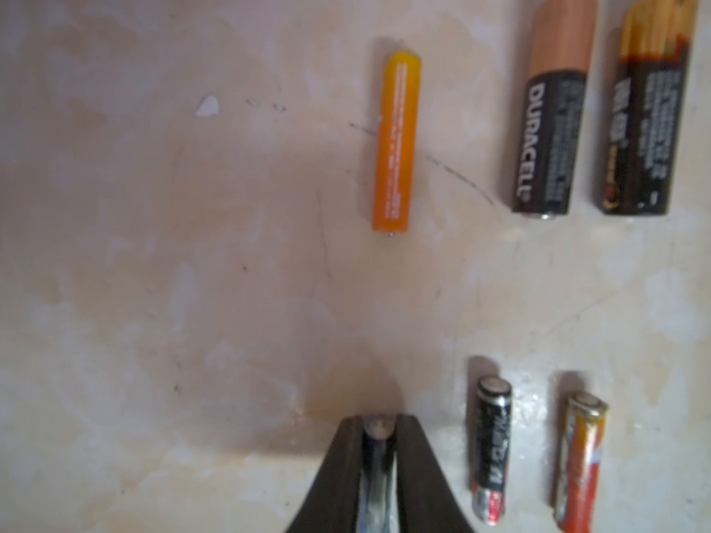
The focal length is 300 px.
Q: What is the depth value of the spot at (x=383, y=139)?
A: 79 millimeters or so.
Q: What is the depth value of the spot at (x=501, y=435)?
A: 89 millimeters or so.
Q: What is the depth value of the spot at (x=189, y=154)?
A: 93 millimeters or so.
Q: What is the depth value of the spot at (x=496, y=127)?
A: 83 millimeters or so.
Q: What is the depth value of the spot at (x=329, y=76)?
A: 85 millimeters or so.
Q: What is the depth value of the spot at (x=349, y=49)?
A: 84 millimeters or so.
